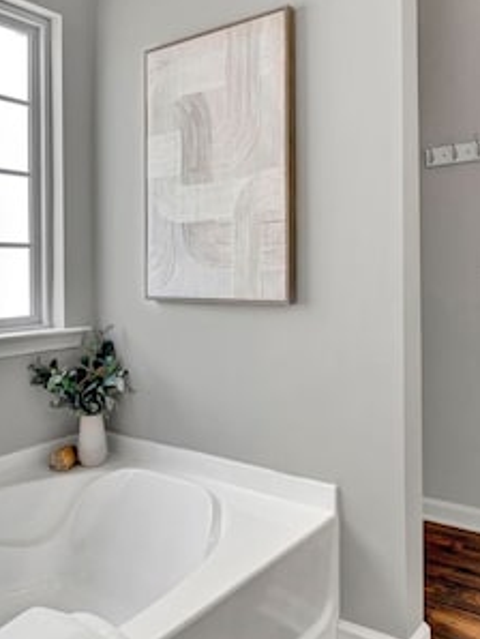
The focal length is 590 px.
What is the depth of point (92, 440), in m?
2.168
